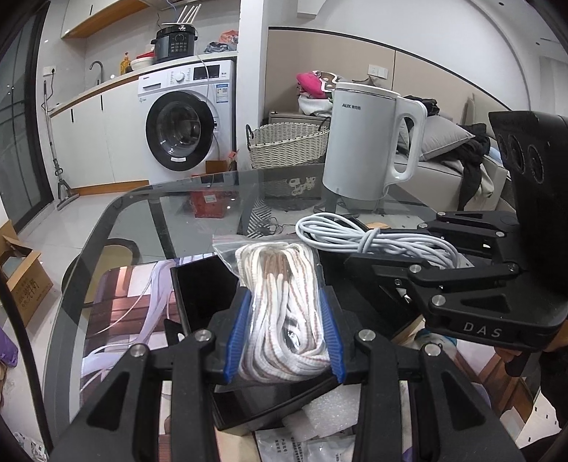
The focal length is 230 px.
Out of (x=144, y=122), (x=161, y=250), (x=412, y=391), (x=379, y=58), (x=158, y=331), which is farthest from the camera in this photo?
(x=379, y=58)

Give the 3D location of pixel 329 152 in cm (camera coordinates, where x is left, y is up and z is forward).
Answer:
(-9.3, 16.1, 43.5)

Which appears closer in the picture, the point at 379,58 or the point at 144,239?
the point at 144,239

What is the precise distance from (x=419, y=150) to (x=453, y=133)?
111.8 centimetres

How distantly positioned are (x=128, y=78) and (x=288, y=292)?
1646 mm

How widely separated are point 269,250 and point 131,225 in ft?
1.061

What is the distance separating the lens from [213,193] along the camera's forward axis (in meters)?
0.436

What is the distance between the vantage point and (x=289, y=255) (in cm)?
14.4

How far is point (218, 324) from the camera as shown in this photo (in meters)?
0.086

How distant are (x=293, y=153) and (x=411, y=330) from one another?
983mm

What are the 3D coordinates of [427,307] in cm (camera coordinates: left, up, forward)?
(-6.8, -3.6, 8.6)

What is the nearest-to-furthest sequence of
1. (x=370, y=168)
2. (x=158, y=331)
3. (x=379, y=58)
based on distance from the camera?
(x=158, y=331) → (x=370, y=168) → (x=379, y=58)

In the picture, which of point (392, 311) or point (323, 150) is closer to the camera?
point (392, 311)

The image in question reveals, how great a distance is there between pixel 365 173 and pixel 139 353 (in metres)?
0.430

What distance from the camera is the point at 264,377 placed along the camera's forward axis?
0.088m

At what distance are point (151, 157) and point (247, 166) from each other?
0.663 metres

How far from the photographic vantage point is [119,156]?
1261mm

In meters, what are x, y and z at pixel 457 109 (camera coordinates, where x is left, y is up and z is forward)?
(-1.680, 1.186, 1.442)

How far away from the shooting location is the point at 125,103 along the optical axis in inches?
40.78

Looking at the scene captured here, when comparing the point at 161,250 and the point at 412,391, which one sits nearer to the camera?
the point at 412,391

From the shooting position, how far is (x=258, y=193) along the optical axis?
1.437ft

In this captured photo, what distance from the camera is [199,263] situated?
160 millimetres

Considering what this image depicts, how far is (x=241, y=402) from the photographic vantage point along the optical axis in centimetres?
13.0
